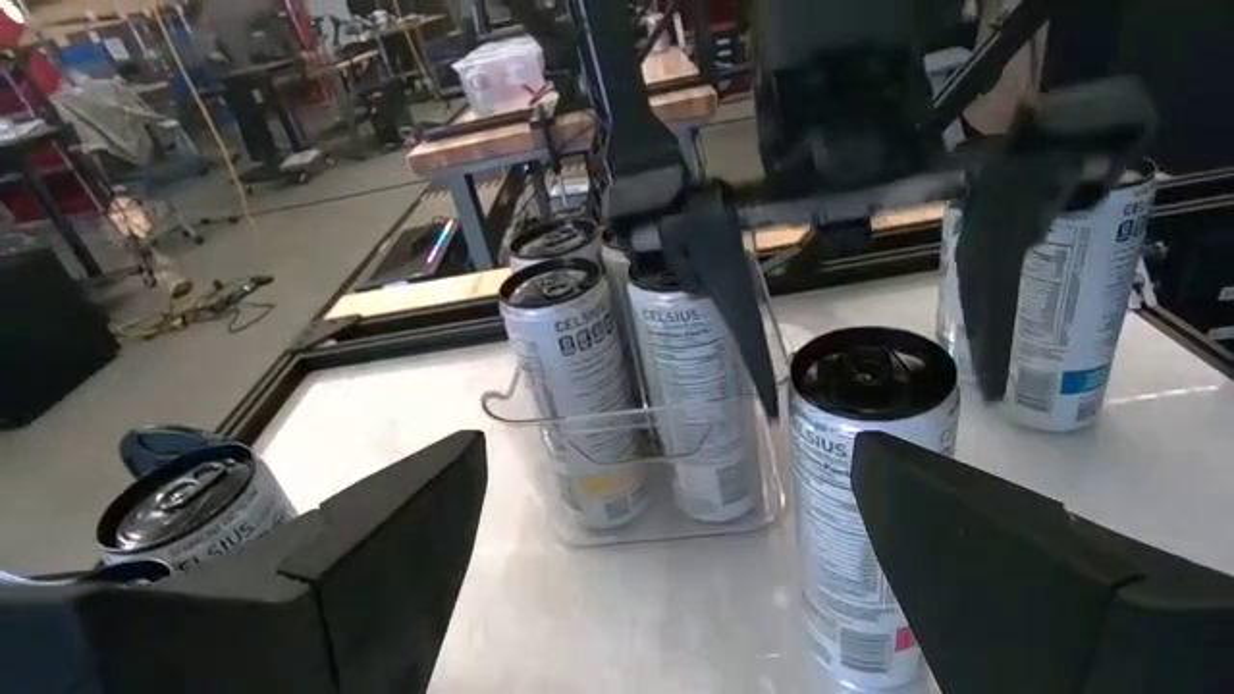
Q: Need the soda can located at column 560, row 317's length.
[A] 0.073 metres
[B] 0.160 metres
[C] 0.034 metres
A: [B]
Q: check: width of the soda can located at column 560, row 317 < 0.02 metres?
[A] No
[B] Yes
A: [A]
